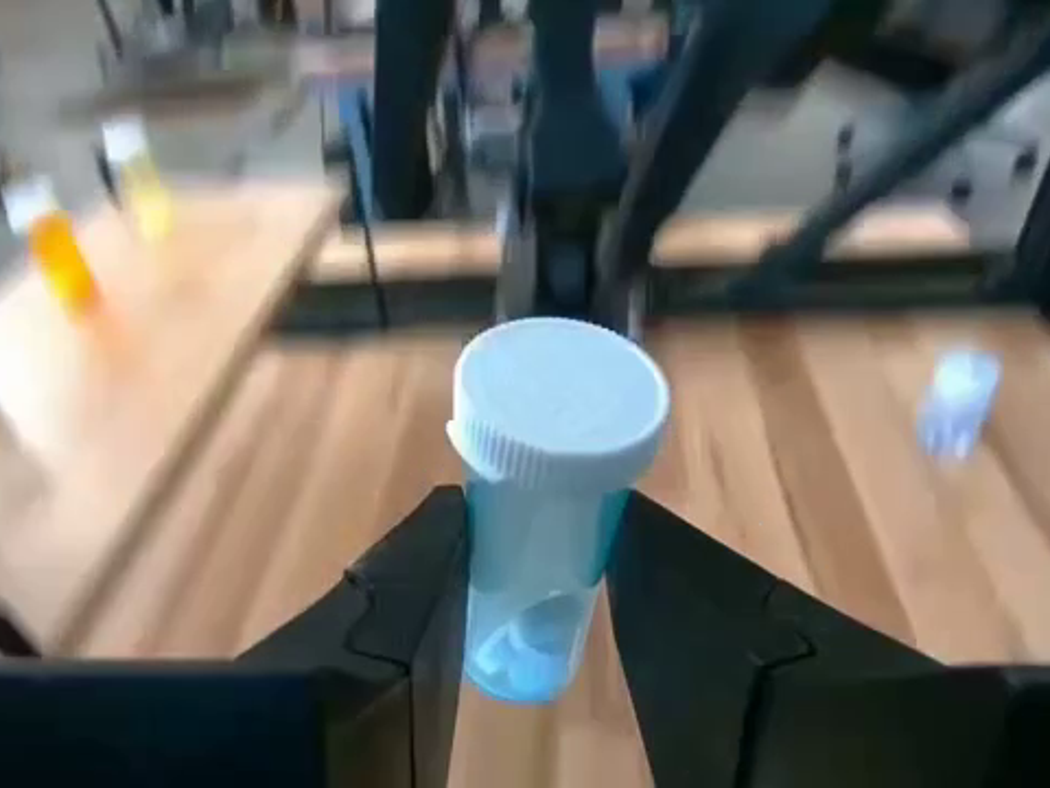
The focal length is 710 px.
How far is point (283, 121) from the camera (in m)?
3.788
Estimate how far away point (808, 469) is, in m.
0.448
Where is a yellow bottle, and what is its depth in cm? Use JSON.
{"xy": [38, 219], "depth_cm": 38.3}
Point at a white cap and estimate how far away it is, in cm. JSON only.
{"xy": [558, 419], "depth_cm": 8.7}
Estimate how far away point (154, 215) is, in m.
0.489
